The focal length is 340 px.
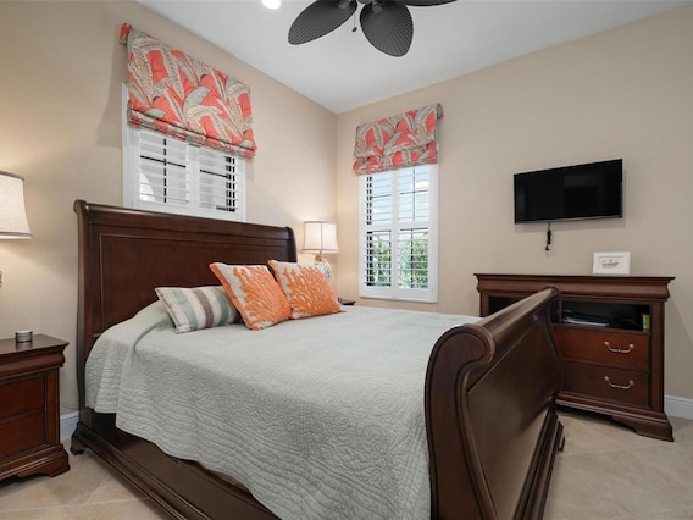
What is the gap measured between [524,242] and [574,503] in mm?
1978

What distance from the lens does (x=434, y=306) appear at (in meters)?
3.46

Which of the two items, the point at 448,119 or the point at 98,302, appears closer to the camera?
the point at 98,302

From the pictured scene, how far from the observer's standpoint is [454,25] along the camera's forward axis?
258 cm

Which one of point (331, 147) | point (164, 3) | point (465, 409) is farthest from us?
point (331, 147)

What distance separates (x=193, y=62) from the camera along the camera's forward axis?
8.79ft

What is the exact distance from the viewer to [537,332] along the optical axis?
1.65 meters

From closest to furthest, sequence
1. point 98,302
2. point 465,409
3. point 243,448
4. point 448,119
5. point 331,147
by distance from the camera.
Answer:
1. point 465,409
2. point 243,448
3. point 98,302
4. point 448,119
5. point 331,147

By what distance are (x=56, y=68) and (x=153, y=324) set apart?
1.63m

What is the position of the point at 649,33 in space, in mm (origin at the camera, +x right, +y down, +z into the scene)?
(2229, -1662, 2444)

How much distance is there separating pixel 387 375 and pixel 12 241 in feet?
7.17

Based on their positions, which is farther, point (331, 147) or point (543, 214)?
point (331, 147)

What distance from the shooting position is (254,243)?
3033mm

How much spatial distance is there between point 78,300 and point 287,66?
99.6 inches

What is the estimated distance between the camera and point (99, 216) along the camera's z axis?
2.11m

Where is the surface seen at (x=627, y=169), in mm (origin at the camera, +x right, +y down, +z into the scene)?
(2125, -686, 2519)

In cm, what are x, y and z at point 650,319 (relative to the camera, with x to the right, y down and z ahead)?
(194, 38, 211)

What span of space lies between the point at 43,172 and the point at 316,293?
5.71 feet

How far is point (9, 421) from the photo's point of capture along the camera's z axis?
1678 mm

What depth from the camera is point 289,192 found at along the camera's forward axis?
3589 millimetres

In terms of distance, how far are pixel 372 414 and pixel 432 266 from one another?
2694 mm

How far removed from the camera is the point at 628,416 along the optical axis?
2.14 metres

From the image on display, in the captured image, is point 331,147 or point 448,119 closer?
point 448,119
